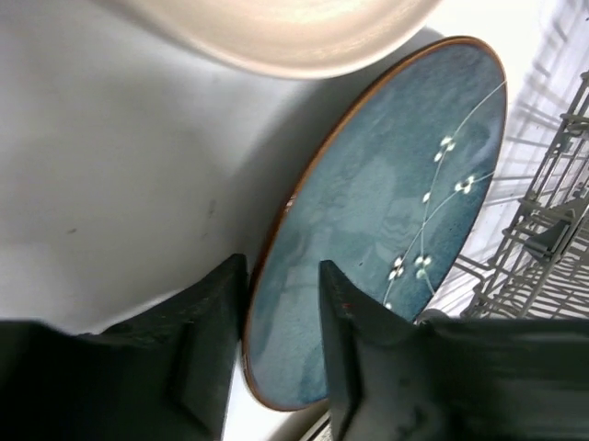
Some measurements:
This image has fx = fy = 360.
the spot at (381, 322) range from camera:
8.1 centimetres
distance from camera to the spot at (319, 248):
16.4 centimetres
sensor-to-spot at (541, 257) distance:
27.9 centimetres
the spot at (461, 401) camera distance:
3.1 centimetres
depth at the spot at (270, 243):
13.6 centimetres
